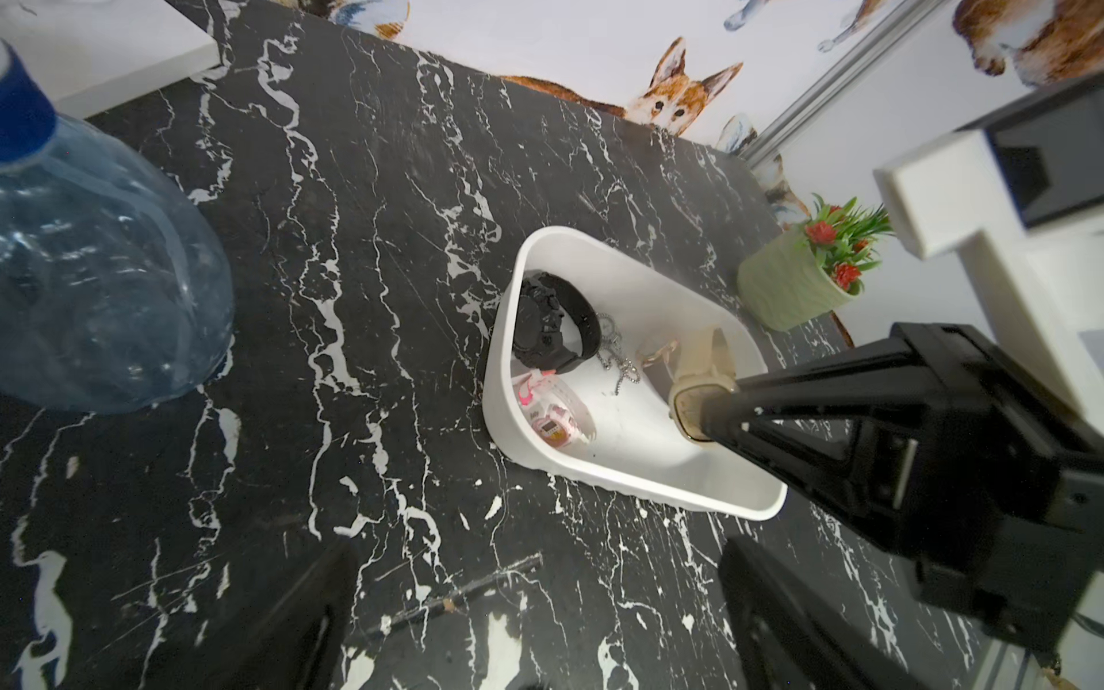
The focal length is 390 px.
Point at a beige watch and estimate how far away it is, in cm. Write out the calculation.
Location: (703, 377)
Edges: (671, 377), (733, 390)
Span in the image = sqrt((733 - 671)^2 + (390 - 377)^2) = 63 px
Real span: about 2.9 cm
Distance from the camera = focal length * real span / span in the image = 390 * 2.9 / 63 = 18.0 cm
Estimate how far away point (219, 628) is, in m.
0.06
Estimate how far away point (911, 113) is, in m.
0.55
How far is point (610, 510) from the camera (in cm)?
28.0
